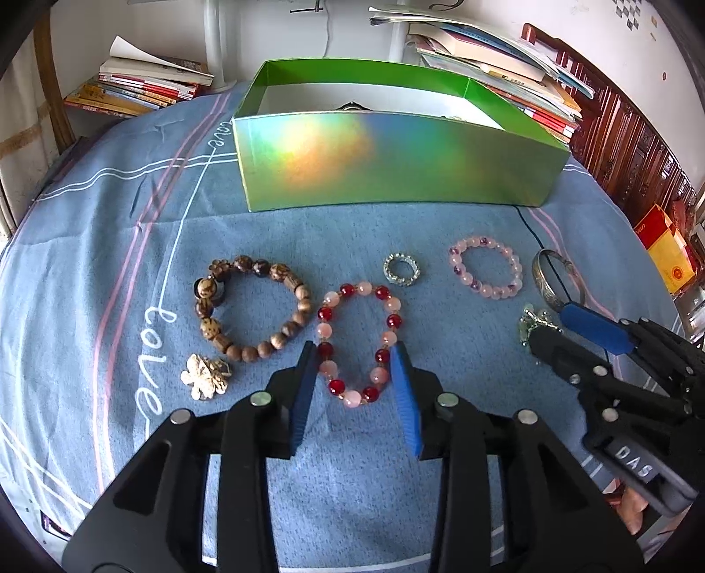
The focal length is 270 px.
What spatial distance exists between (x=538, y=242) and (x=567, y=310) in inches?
3.18

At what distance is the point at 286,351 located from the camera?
12.9 centimetres

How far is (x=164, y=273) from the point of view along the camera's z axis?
5.75 inches

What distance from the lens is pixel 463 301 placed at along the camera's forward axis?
15.5 centimetres

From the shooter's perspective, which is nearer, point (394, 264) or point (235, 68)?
point (394, 264)

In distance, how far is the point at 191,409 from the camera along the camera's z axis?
0.344 feet

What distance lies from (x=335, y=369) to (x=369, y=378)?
0.056 feet

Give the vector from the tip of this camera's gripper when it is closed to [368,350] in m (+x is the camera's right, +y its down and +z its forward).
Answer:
(0.008, 0.001, 0.003)

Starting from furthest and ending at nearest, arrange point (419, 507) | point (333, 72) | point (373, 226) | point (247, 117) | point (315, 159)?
point (333, 72)
point (373, 226)
point (315, 159)
point (247, 117)
point (419, 507)

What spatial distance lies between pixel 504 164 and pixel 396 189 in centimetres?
9.2

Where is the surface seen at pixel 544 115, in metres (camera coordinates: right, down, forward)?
(0.335, -0.286, 0.314)

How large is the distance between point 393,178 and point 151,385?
0.198m

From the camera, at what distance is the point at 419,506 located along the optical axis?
0.292 feet

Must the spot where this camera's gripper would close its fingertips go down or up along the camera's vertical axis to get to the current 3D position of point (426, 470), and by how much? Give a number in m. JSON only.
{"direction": "down", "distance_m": 0.054}

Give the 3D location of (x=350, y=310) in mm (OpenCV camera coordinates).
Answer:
(-1, 16, 146)

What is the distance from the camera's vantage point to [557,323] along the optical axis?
15.1 centimetres

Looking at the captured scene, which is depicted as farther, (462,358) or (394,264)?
(394,264)

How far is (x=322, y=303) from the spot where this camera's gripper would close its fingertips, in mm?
31

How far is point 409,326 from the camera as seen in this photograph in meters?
0.143

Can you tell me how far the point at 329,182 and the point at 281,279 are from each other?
0.073 metres

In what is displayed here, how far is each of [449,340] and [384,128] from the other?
12.7 cm

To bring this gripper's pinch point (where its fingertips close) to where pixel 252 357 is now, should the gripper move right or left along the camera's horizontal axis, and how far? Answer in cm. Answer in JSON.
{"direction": "left", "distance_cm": 4.8}

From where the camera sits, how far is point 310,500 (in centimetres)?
8.8

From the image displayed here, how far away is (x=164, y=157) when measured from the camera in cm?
22.5

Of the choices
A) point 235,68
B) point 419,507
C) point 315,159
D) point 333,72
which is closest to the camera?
point 419,507

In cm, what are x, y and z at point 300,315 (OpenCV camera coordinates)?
(-2.6, 1.8, 13.5)
